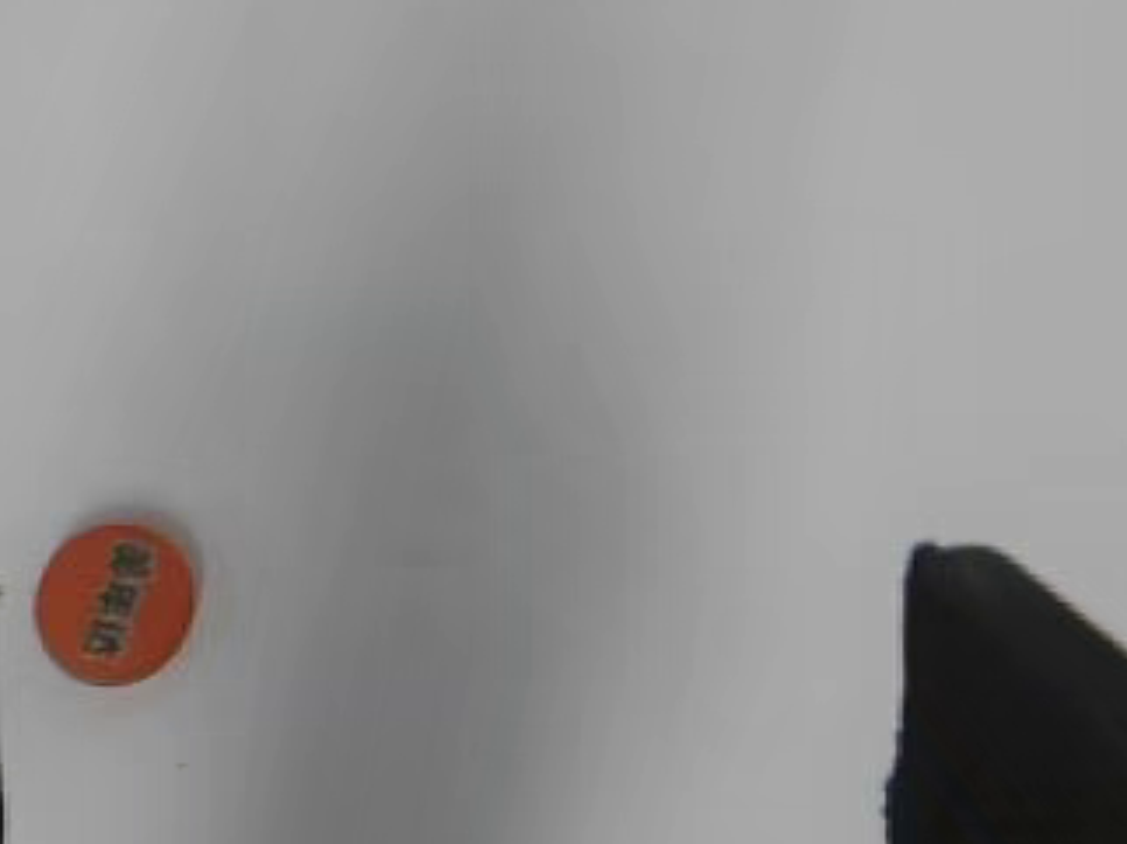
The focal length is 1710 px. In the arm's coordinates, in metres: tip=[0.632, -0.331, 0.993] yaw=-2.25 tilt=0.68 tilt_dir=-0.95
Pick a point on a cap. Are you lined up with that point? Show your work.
Cap: at (117, 597)
Spot straight below the gripper: (206, 715)
Offset right in the image ~ -0.016 m
Offset up in the image ~ 0.020 m
Image right, in the arm's axes = (cos(yaw), sin(yaw)) = (cos(-2.25), sin(-2.25)) = (-0.628, -0.778)
Image up, in the arm's axes = (-sin(yaw), cos(yaw)) = (0.778, -0.628)
Move = offset right * image right + offset up * image up = -0.016 * (-0.628, -0.778) + 0.020 * (0.778, -0.628) = (0.026, 0.000) m
Goal = tip + move = (0.632, -0.331) + (0.026, 0.000) = (0.658, -0.331) m
Length of the move = sqrt(0.026**2 + 0.000**2) = 0.026 m
Lined up (within 0.02 m)? 0.026 >= 0.02, so no
